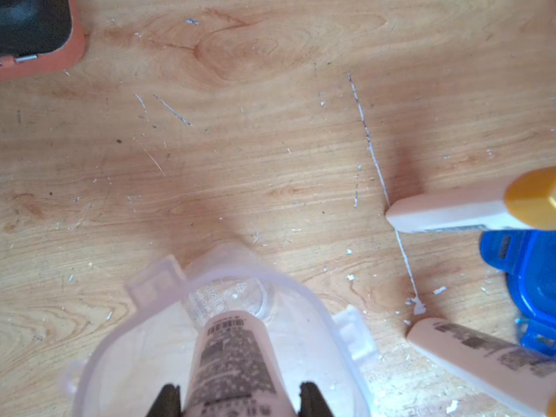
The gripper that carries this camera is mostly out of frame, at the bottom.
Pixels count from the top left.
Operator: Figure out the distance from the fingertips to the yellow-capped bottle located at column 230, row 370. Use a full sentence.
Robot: Measured at the fingertips, my distance to the yellow-capped bottle located at column 230, row 370 is 0.015 metres.
